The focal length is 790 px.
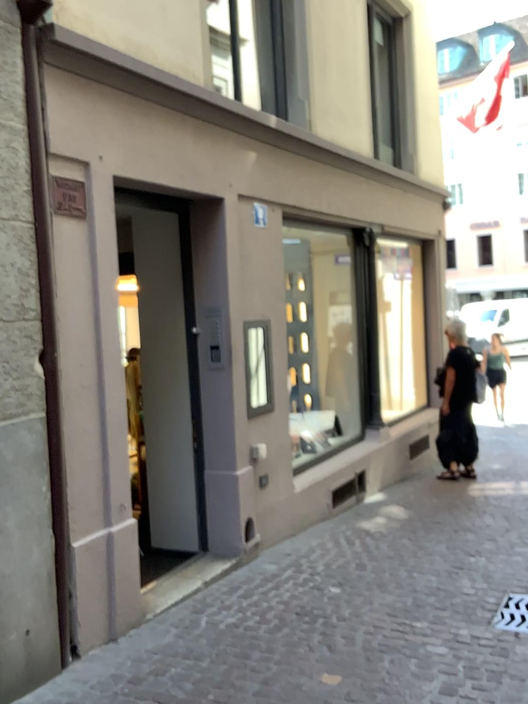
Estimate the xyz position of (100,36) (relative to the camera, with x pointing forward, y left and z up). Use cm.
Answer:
(394, 83, 160)

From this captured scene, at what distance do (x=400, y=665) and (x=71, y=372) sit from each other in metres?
1.97

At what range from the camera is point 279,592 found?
458 centimetres

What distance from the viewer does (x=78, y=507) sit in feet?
12.2

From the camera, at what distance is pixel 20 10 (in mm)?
3332

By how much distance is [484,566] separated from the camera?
503 centimetres

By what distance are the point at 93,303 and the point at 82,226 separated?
1.21 ft

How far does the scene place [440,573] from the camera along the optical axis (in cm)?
489

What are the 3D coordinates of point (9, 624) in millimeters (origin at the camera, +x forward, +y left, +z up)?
(3251, 1033, -1104)

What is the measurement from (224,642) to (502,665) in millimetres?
1272

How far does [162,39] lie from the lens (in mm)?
4444

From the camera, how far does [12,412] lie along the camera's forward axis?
328 cm

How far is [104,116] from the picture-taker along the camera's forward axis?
392 cm

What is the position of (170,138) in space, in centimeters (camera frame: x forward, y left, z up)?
(444, 53, 121)

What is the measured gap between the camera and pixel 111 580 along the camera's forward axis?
12.8ft
